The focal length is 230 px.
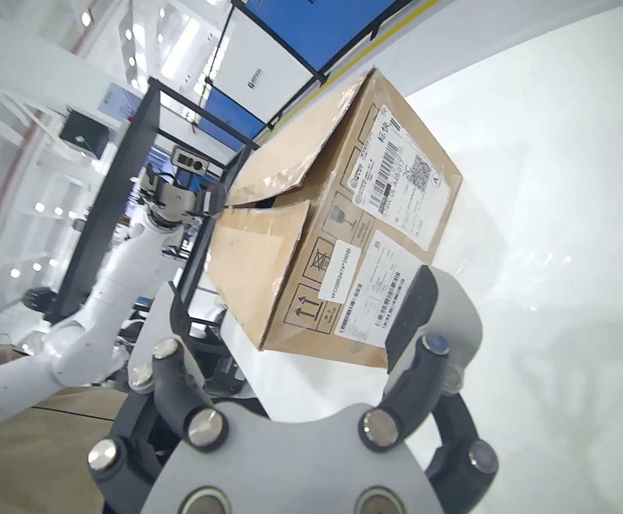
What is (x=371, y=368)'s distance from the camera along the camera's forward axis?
0.941ft

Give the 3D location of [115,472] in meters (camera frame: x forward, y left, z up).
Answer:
(0.062, 0.049, -0.056)

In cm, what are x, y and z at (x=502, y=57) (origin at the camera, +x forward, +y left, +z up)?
(25.7, -25.5, 25.9)

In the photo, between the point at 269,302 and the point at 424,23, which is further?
the point at 424,23

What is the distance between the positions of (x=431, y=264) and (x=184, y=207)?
1.337ft

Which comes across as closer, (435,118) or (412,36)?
(435,118)

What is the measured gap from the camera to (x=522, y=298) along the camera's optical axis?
0.188 meters

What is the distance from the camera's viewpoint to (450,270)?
0.245m

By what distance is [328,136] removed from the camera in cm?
18.1

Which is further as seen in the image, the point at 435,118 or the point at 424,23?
the point at 424,23

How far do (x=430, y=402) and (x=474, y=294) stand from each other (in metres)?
0.203

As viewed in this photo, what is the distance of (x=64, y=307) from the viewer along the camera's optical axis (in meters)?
0.687

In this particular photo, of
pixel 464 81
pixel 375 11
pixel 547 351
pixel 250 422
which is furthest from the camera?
pixel 375 11

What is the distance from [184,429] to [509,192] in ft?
1.002

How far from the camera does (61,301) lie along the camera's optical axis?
0.660 meters

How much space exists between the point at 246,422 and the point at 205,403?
1.5 centimetres

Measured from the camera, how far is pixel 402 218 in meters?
0.227

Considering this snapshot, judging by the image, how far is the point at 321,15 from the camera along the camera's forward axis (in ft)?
5.983

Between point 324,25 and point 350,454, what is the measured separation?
2817mm

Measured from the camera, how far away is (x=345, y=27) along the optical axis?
1865mm

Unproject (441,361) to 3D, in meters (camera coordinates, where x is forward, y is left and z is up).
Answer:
(0.071, -0.043, -0.030)

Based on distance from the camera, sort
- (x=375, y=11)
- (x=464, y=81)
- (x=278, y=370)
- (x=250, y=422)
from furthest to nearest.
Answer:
(x=375, y=11) > (x=278, y=370) > (x=464, y=81) > (x=250, y=422)

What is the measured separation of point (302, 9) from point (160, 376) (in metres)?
2.794
